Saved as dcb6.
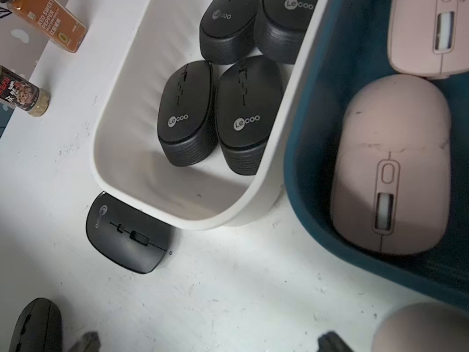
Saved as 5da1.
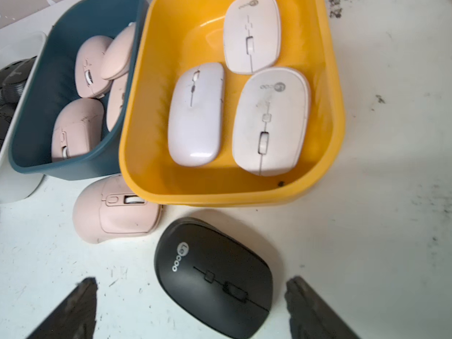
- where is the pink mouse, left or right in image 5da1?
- Left.
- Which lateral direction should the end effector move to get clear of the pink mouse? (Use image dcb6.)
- Left.
